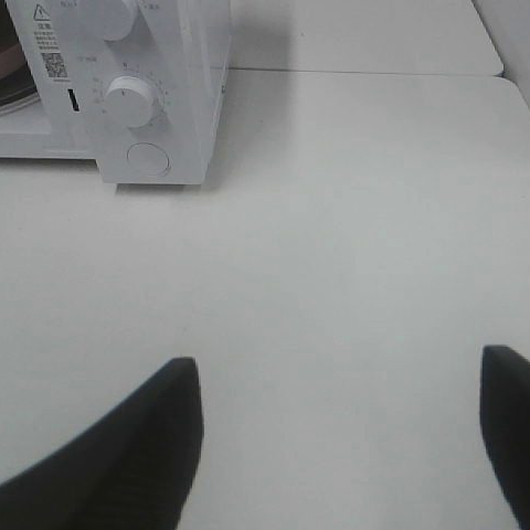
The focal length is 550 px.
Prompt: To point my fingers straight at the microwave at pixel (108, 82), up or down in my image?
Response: up

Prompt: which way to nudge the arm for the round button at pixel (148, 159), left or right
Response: left

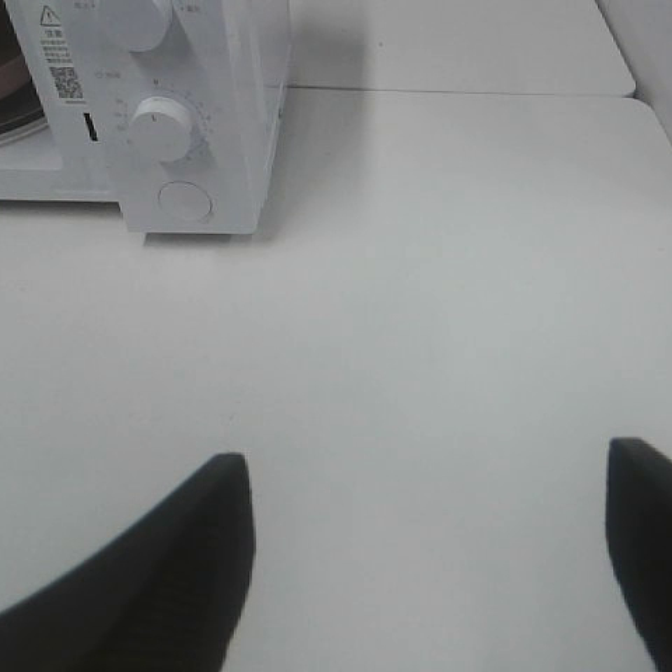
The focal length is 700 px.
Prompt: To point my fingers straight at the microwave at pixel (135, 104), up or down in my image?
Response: up

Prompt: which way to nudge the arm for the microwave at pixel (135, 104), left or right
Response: left

